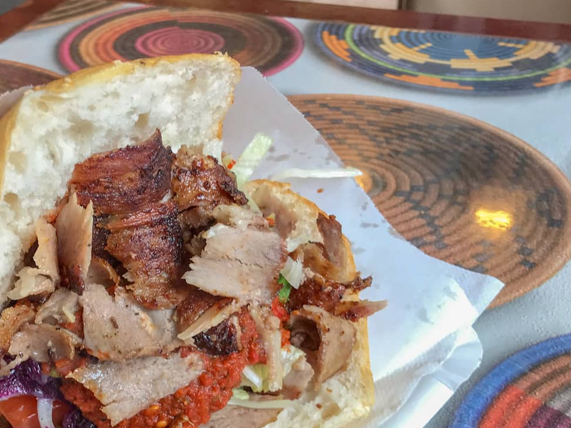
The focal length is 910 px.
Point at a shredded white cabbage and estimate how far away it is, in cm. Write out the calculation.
Position in the image: (316, 173)
Edges: (272, 175), (362, 171)
Size in the image = √((362 − 272)² + (175 − 171)²) = 90 px
True size ≈ 4.1 cm
Distance = focal length × true size ÷ size in the image = 910 × 4.1 ÷ 90 = 41.5 cm
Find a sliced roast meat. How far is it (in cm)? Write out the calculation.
Position in the image: (137, 381)
Edges: (70, 377), (204, 366)
Size in the image = √((204 − 70)² + (377 − 366)²) = 134 px
True size ≈ 4.7 cm
Distance = focal length × true size ÷ size in the image = 910 × 4.7 ÷ 134 = 31.9 cm
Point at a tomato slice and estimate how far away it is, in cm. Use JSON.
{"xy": [29, 415], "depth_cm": 32.9}
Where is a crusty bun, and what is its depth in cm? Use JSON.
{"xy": [42, 179], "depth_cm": 32.1}
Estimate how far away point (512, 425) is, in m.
0.33
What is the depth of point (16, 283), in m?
0.32
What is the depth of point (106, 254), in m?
0.34
